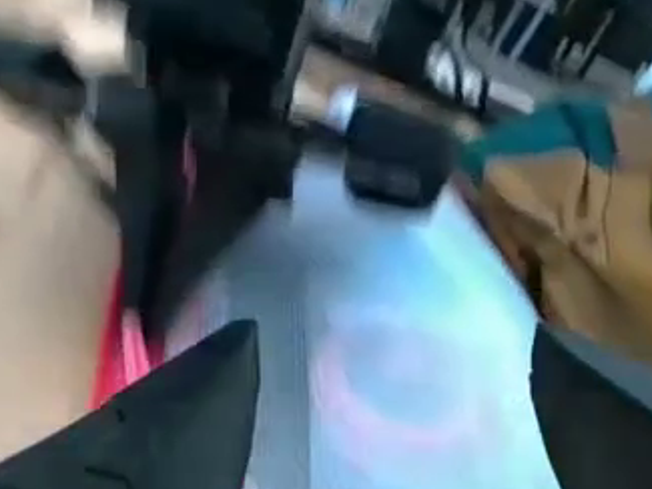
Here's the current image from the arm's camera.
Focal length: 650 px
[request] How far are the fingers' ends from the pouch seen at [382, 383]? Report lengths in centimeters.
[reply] 16.1 cm
